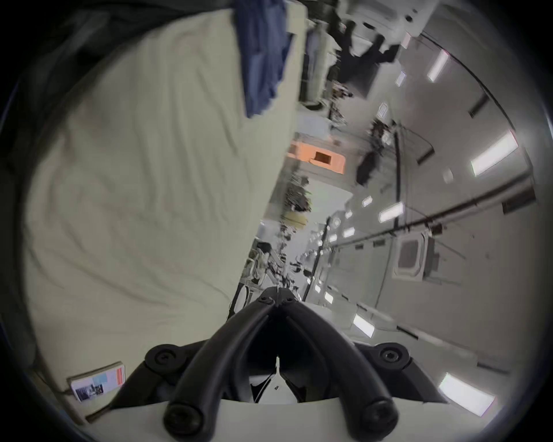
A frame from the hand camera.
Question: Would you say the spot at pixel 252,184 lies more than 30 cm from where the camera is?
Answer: yes

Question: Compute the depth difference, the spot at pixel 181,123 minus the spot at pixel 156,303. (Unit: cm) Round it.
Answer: -7

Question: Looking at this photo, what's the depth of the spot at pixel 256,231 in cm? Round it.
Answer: 115

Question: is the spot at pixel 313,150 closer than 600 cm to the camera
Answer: no

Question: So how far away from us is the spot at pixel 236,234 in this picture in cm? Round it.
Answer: 70

